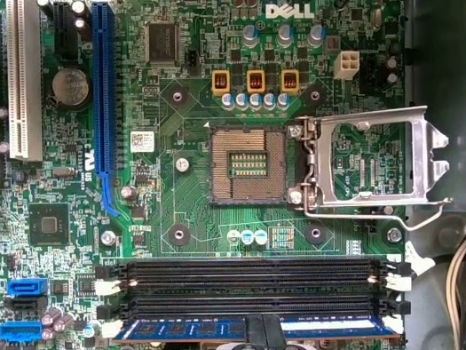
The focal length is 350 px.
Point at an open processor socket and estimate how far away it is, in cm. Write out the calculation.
Location: (251, 165)
Opposite edges: (211, 166), (285, 166)
Size in pixels = 285 − 211 = 74 px
Real size ≈ 4.0 cm
Distance = focal length × real size ÷ size in pixels = 350 × 4.0 ÷ 74 = 18.9 cm
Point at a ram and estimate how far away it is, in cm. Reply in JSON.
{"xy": [184, 328], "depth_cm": 17.9}
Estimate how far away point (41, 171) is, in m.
0.193
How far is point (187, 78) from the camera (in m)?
0.191
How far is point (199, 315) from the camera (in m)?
0.188
